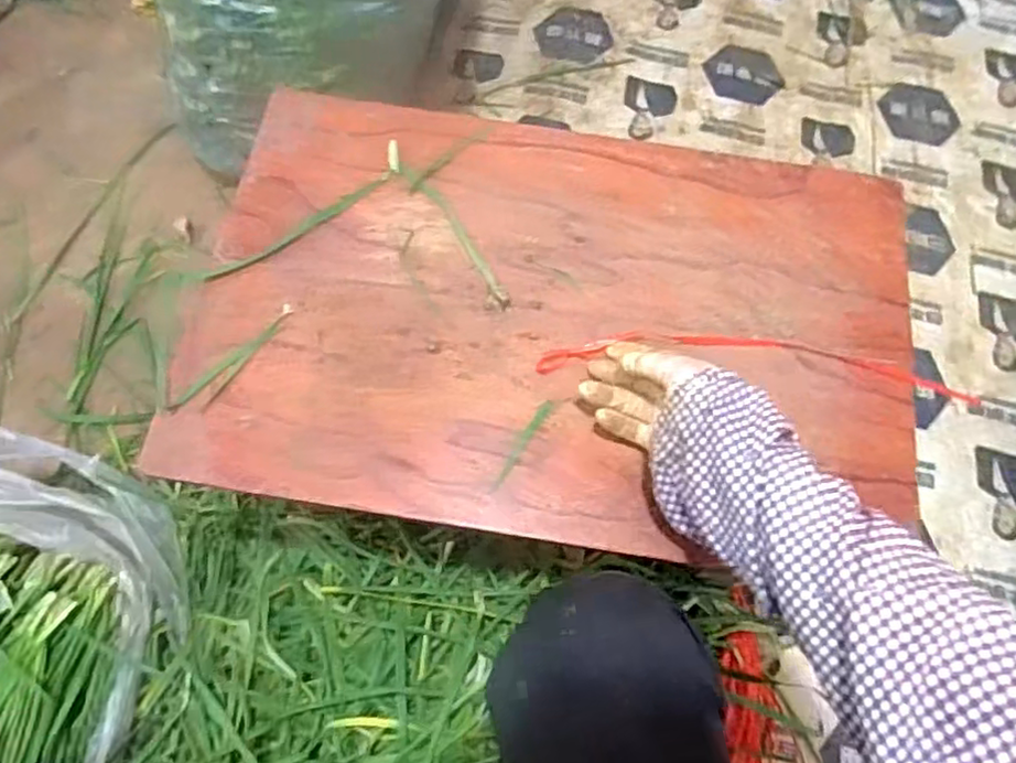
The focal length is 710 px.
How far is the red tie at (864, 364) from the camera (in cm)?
58.6
